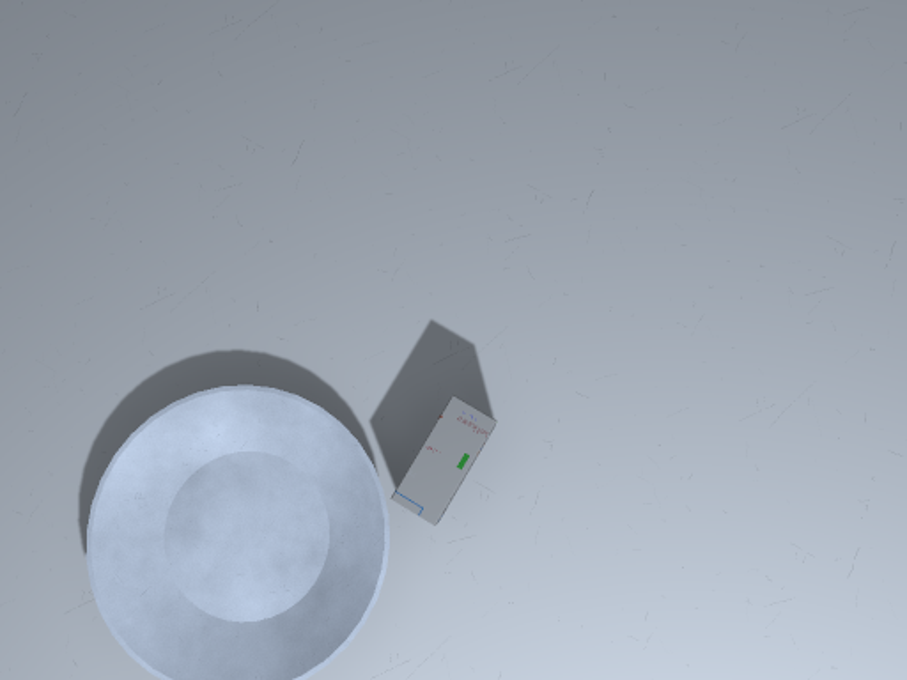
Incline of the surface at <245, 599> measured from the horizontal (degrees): 0
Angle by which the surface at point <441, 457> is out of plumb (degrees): 90
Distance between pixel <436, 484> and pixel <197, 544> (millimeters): 162
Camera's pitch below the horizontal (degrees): 81
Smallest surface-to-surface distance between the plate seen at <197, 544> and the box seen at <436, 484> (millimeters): 6
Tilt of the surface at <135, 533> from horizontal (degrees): 30
